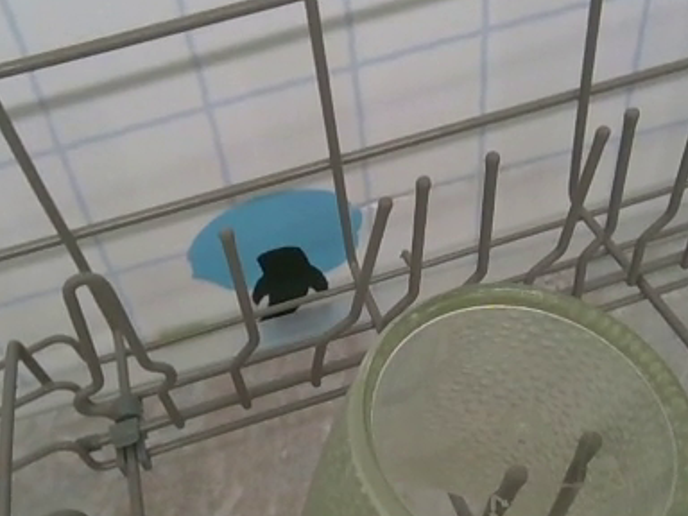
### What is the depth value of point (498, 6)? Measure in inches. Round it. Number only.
12

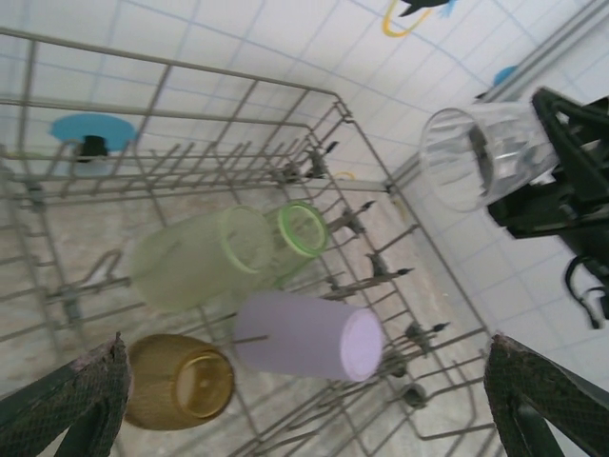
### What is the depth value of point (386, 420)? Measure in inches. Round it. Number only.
19

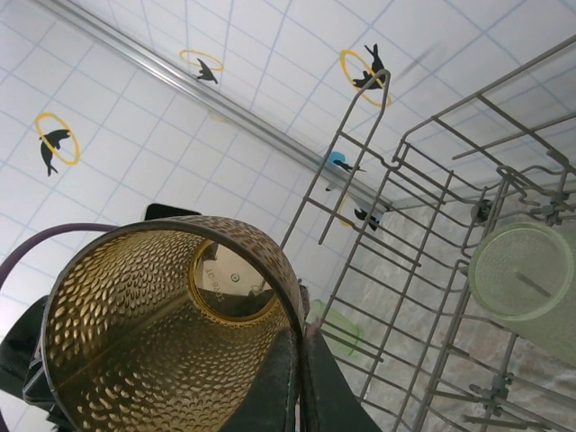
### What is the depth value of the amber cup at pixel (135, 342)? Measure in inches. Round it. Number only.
5

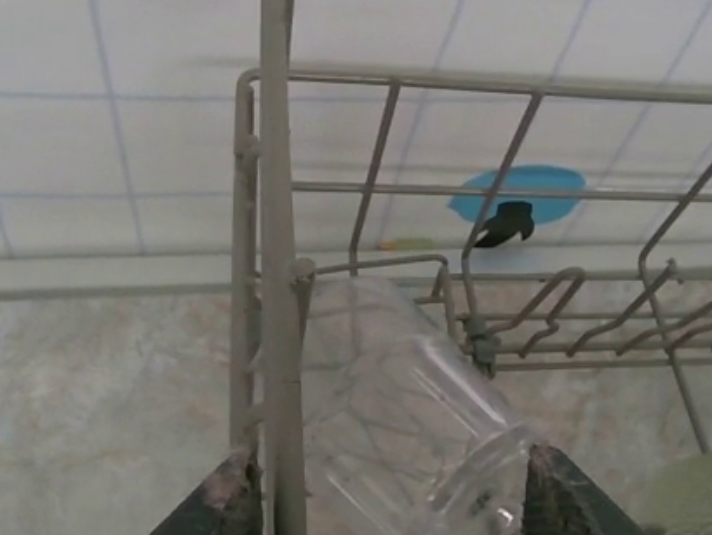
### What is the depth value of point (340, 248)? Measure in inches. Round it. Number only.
17

